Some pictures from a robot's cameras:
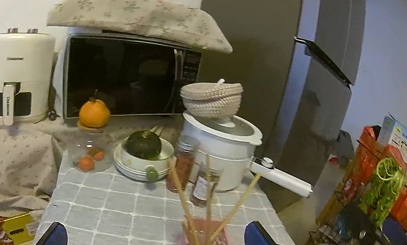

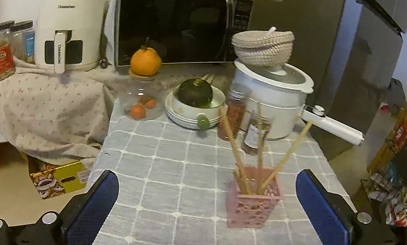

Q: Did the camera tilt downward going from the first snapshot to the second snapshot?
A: yes
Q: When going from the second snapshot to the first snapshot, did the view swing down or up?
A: up
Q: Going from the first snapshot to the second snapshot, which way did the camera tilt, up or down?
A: down
